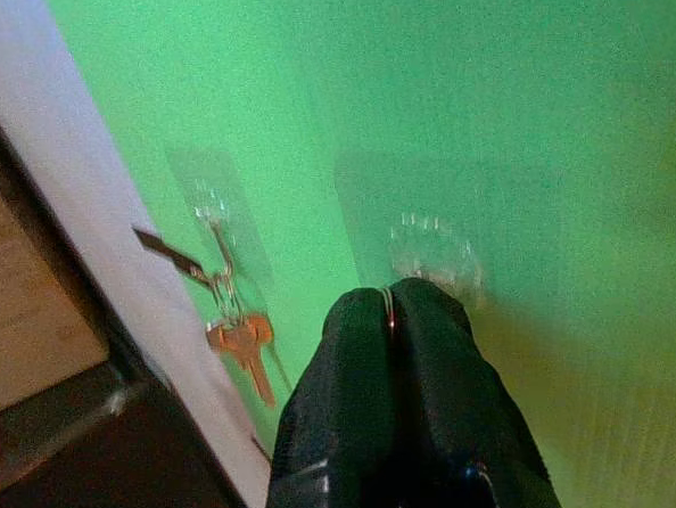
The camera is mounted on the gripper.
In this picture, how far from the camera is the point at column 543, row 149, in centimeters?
about 7cm
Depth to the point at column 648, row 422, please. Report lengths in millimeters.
about 83mm
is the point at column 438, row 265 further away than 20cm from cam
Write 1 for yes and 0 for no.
0
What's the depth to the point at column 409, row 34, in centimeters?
about 8cm
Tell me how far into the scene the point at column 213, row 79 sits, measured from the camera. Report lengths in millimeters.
about 121mm
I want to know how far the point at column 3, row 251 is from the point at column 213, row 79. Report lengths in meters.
about 0.63m
